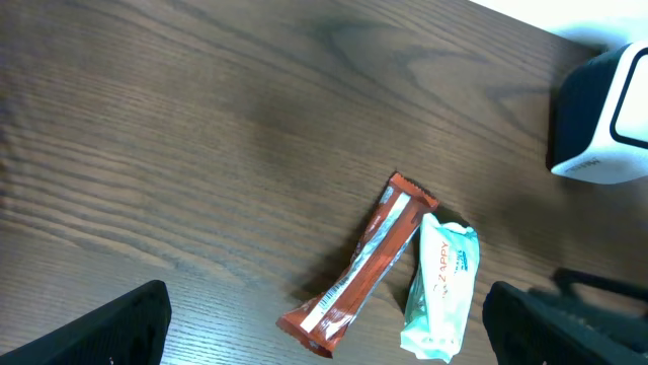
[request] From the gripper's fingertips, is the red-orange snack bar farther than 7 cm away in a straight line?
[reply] yes
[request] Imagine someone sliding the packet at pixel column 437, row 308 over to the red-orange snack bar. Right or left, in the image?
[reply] left
